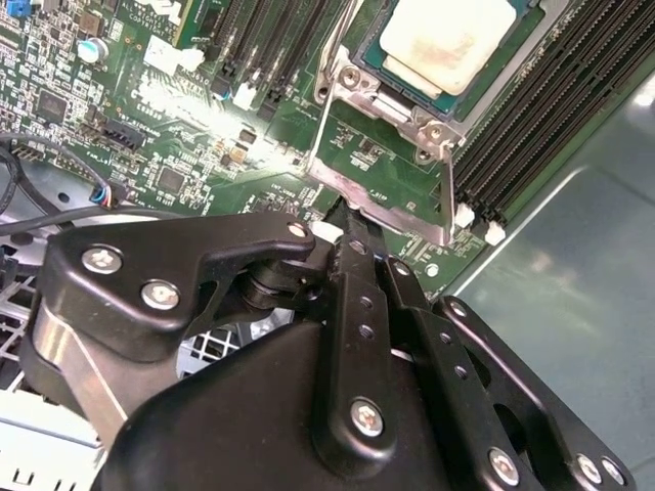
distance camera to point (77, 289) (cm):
6
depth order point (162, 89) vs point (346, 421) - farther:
point (162, 89)
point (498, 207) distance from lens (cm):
20
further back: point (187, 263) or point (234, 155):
point (234, 155)
